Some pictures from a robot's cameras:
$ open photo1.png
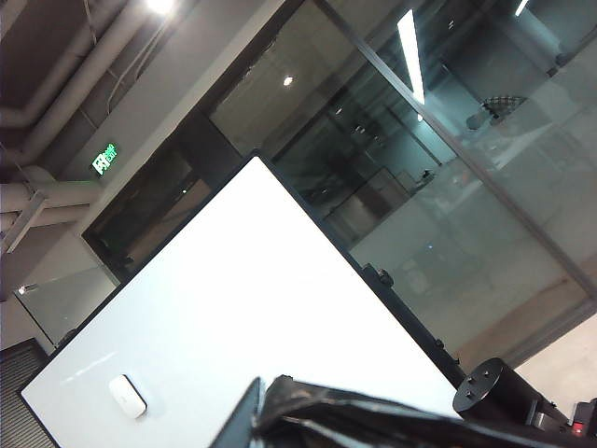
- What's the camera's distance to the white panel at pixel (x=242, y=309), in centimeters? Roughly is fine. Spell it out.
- one hundred twelve centimetres
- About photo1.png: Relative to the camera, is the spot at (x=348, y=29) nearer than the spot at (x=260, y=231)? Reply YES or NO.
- NO
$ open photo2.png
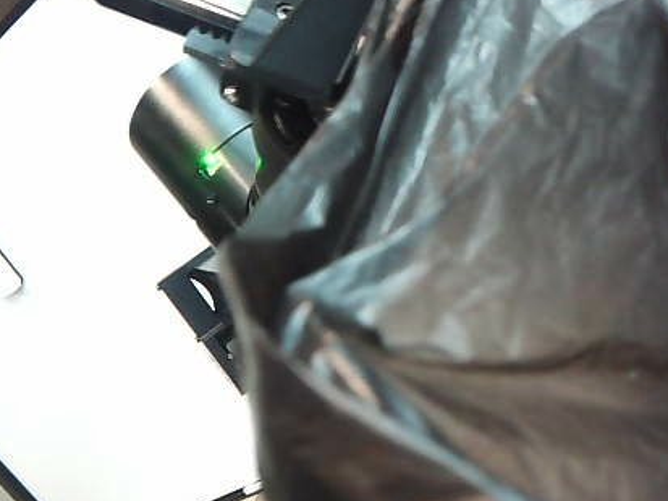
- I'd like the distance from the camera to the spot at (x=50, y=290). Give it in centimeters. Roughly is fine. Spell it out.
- one hundred twenty-six centimetres
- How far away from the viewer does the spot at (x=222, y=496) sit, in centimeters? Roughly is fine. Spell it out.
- one hundred thirty-one centimetres
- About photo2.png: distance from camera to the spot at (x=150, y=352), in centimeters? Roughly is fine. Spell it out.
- one hundred twenty-five centimetres
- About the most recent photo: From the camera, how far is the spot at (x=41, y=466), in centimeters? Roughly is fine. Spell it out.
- one hundred forty-one centimetres
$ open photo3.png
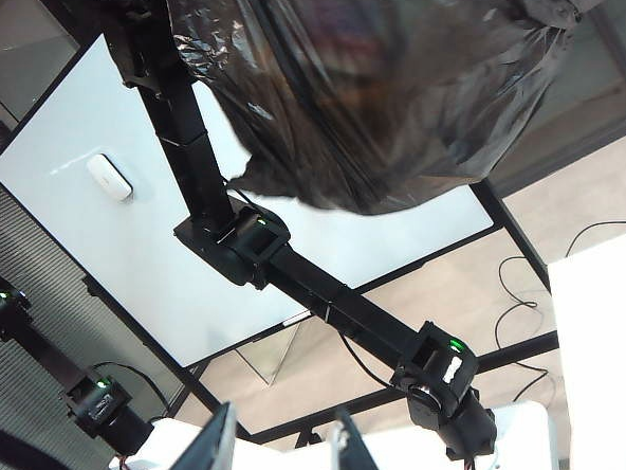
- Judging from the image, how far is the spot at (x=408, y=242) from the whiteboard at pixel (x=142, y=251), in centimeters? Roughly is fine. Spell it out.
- seventy-six centimetres
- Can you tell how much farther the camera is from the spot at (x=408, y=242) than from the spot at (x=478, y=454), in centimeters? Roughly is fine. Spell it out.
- fifty-nine centimetres
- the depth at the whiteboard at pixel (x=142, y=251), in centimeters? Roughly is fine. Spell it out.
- one hundred thirty-eight centimetres
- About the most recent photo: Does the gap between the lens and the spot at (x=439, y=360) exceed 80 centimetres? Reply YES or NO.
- NO
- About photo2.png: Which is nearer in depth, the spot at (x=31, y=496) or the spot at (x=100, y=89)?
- the spot at (x=100, y=89)
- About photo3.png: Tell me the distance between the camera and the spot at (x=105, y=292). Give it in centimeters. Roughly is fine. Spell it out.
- one hundred fifty centimetres
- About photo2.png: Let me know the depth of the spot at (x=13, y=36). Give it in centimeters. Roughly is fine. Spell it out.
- one hundred thirteen centimetres
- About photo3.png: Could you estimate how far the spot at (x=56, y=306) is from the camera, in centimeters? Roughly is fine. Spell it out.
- two hundred fifty-eight centimetres
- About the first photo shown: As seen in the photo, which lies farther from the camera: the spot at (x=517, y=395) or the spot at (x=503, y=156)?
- the spot at (x=503, y=156)
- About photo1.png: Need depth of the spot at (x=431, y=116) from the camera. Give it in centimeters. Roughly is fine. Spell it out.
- two hundred eighty-one centimetres
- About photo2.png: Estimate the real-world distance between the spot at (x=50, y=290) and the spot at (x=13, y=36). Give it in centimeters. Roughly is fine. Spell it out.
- forty-two centimetres
